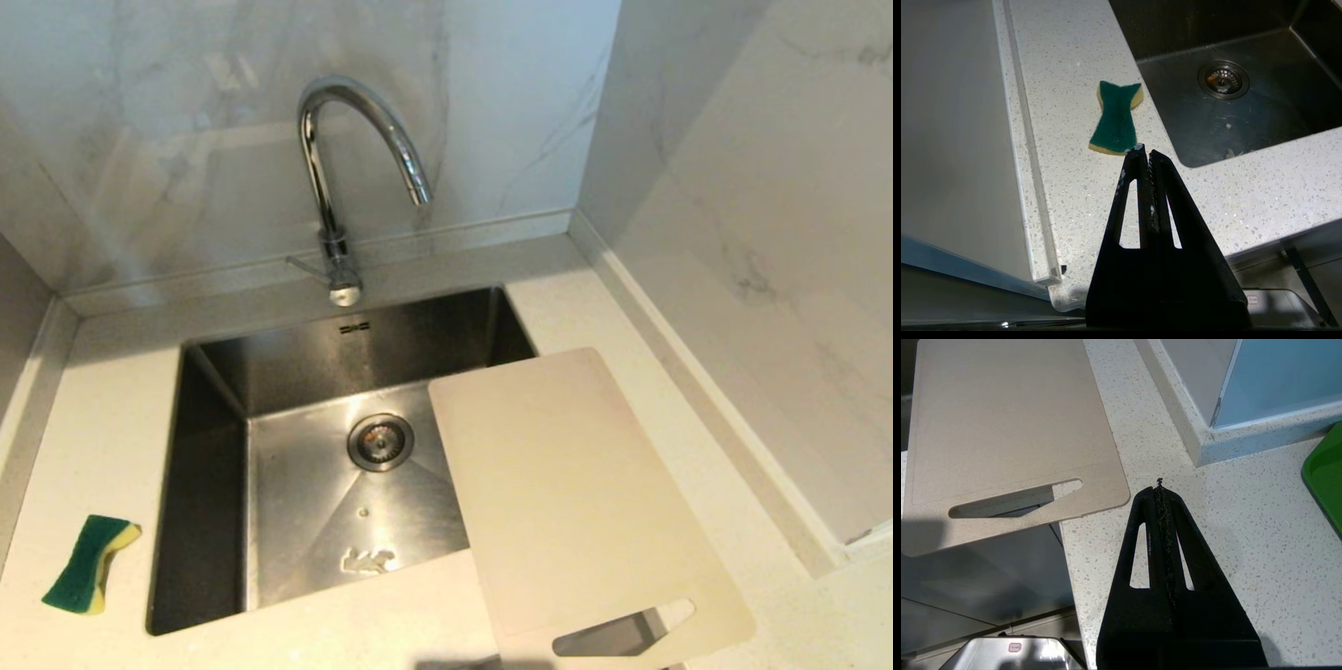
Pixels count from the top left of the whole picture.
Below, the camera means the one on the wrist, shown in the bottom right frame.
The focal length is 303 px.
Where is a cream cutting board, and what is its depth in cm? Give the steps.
Location: (1006, 431)
Endpoints: (907, 450), (1102, 403)
Span in pixels = √((1102 - 907)² + (450 - 403)²) = 201 px
Real span ≈ 24.5 cm
Depth = focal length · real span / span in pixels = 303 · 24.5 / 201 = 36.9 cm
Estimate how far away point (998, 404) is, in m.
0.385
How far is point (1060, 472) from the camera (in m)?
0.354
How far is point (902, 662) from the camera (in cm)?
113.0
